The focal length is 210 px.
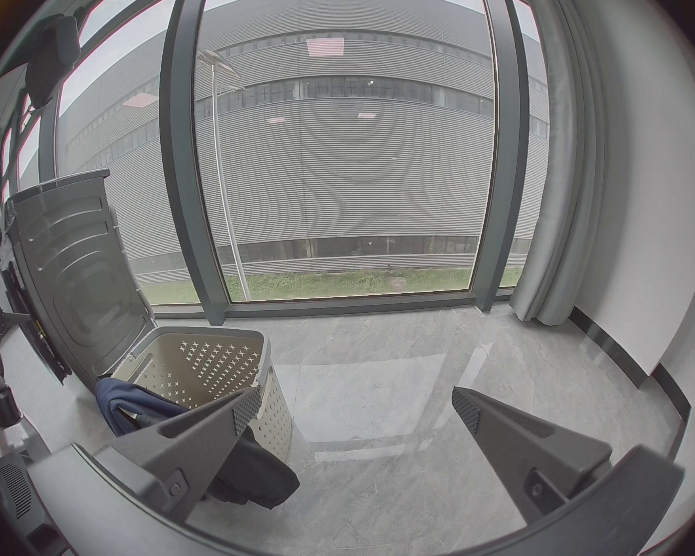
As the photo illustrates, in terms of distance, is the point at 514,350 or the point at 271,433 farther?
the point at 514,350

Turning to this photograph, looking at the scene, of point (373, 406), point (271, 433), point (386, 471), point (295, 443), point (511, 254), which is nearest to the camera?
point (271, 433)

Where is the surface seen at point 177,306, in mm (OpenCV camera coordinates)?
(-1061, 166, 1059)

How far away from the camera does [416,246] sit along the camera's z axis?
1.02 metres

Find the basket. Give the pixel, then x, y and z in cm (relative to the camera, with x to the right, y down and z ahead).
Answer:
[200, 363], at (-43.0, 24.4, 49.4)

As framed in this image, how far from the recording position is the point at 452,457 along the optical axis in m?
0.42

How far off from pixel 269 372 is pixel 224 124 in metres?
1.00

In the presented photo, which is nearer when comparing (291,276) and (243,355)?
(243,355)

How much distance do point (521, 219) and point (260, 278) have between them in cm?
145.8

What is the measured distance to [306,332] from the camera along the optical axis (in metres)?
0.95

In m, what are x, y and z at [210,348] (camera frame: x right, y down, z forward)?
(-0.363, 0.183, 0.467)

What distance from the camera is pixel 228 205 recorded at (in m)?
0.87

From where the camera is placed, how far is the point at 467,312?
40.65 inches

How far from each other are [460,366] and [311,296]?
799 millimetres

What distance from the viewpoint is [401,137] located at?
0.78 metres

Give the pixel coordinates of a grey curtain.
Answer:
(557, 219)

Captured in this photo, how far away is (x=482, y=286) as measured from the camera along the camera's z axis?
1.02 metres

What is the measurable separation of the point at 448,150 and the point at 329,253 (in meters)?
0.76

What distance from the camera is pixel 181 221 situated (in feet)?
2.35
